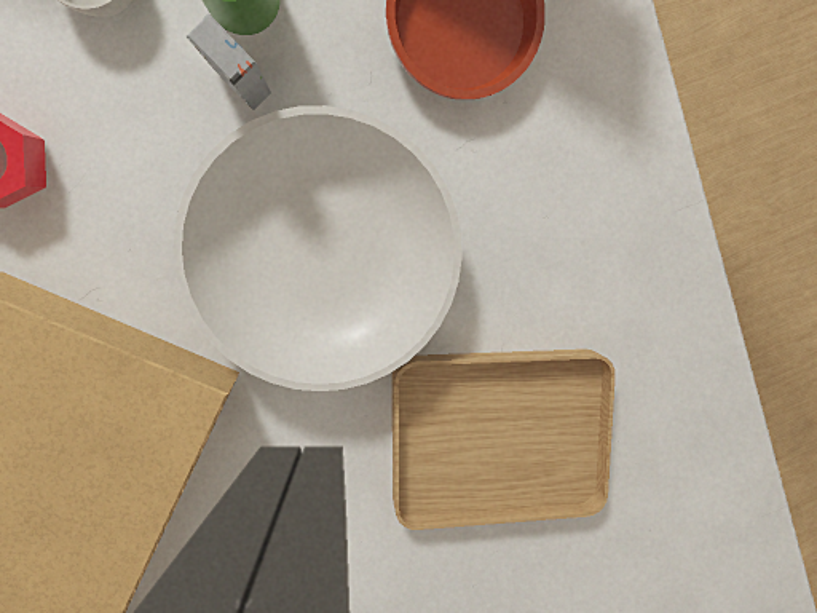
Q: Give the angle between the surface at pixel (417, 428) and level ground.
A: Roughly 0 deg.
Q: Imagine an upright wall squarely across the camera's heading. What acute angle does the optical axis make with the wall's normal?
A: Roughly 77 deg.
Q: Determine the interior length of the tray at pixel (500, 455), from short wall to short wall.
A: Roughly 3.9 inches.
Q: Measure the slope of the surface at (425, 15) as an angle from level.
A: Roughly 0 deg.
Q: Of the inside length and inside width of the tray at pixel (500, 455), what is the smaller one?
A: Roughly 3.0 inches.
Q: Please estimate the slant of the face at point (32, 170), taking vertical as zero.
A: Roughly 1 deg.
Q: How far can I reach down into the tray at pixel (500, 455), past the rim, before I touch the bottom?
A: Roughly 0.4 inches.
